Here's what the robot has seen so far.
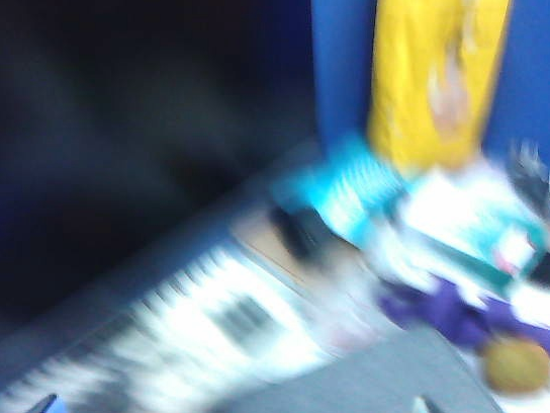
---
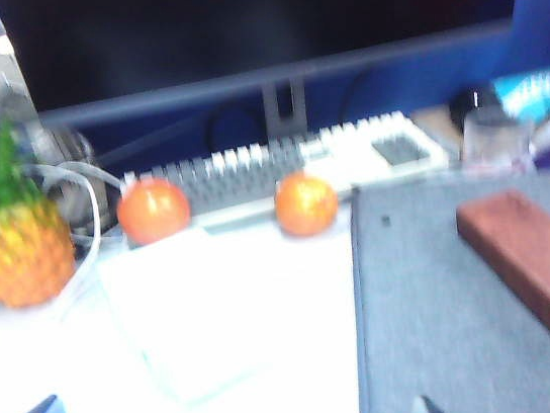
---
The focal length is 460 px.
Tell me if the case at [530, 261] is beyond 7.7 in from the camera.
Yes
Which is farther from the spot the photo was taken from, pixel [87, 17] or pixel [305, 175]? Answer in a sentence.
It would be pixel [305, 175].
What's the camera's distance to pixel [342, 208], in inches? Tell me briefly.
Depth: 23.2 in.
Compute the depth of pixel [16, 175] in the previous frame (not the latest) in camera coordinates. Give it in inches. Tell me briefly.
13.2 in from the camera.
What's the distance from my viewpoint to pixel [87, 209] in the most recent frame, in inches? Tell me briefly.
22.2 in, roughly.
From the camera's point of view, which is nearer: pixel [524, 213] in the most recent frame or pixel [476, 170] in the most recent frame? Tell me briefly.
pixel [524, 213] in the most recent frame
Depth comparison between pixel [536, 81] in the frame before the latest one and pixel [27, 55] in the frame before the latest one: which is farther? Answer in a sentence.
My answer is pixel [536, 81] in the frame before the latest one.
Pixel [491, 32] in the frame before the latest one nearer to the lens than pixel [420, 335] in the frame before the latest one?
No
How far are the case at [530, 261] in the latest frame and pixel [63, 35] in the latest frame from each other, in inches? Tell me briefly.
Roughly 19.0 in.
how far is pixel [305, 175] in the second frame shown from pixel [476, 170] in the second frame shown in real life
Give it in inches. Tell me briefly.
Approximately 9.0 in.
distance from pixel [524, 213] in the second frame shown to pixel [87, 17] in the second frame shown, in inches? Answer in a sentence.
It comes to 18.2 in.
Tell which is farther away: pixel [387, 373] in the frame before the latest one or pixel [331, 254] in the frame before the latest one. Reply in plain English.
Pixel [331, 254] in the frame before the latest one, by depth.
